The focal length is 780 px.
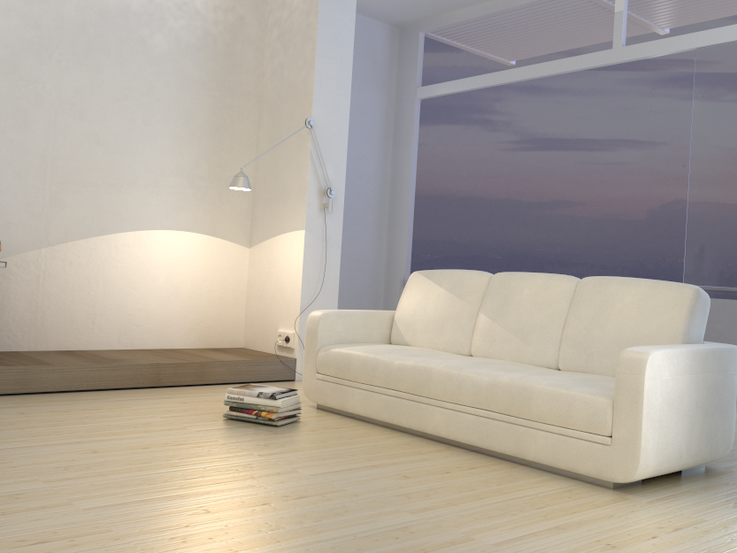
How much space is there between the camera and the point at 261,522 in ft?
8.03

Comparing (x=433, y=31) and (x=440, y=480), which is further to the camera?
(x=433, y=31)

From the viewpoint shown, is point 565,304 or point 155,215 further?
point 155,215

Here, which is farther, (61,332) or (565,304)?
(61,332)

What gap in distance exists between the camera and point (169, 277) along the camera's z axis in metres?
5.71

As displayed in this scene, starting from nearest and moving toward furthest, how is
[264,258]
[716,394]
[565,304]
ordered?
[716,394] < [565,304] < [264,258]

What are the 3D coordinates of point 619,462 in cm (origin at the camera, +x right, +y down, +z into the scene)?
(98, 72, 310)

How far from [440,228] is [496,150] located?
1433mm

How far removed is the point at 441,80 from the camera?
11.9 metres

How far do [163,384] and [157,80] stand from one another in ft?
7.20

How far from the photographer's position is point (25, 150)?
4.99m

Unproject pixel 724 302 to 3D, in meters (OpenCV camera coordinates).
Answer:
(2.68, 0.19, 5.99)

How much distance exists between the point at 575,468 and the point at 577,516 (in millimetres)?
516

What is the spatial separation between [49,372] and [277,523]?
255 cm

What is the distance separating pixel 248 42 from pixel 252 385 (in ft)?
10.0

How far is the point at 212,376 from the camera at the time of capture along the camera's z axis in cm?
518

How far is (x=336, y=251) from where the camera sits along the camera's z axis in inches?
230

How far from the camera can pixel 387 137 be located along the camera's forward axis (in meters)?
8.71

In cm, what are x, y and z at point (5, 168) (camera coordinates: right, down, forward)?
(-230, -68, 492)

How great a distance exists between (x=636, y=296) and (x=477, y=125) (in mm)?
8356

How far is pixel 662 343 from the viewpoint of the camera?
11.8 ft

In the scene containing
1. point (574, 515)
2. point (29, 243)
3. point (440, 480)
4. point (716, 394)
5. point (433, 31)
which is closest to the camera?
point (574, 515)

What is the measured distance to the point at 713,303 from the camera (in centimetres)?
605
